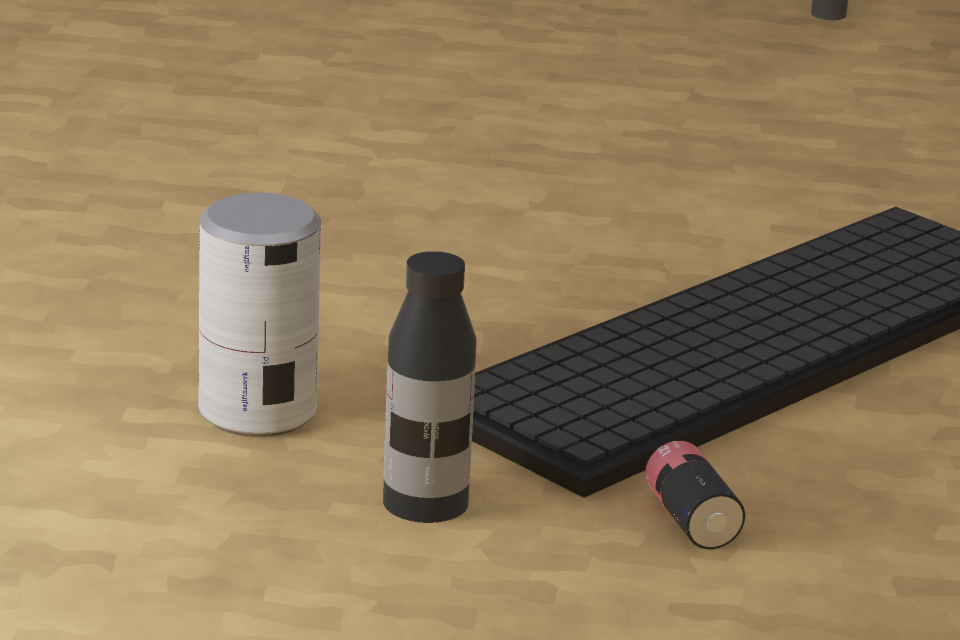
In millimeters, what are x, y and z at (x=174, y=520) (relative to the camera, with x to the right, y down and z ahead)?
(-160, 105, 1538)

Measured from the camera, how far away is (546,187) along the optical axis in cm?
197.3

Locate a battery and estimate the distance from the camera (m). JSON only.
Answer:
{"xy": [695, 495], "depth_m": 1.526}

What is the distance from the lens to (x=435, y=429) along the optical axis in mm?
1524

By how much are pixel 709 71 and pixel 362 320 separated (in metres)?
0.520

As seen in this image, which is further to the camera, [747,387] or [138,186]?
[138,186]

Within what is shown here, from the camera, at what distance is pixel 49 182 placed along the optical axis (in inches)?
76.45

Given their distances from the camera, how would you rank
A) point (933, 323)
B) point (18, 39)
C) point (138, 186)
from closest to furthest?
point (933, 323) → point (138, 186) → point (18, 39)

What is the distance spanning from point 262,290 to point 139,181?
1.274 ft

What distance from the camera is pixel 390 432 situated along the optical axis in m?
1.538

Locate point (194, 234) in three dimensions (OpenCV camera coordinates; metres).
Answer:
(-0.182, -0.054, 1.875)

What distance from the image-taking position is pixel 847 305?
70.25 inches

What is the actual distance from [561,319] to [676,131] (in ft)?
1.094

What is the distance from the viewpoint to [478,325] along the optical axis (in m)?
1.771

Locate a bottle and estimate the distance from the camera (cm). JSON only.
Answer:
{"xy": [430, 394], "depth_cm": 151.6}

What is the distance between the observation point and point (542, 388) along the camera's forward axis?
5.447 ft

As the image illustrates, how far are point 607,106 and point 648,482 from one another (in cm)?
59.2

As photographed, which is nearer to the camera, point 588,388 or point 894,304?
point 588,388

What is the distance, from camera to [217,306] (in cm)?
159.7
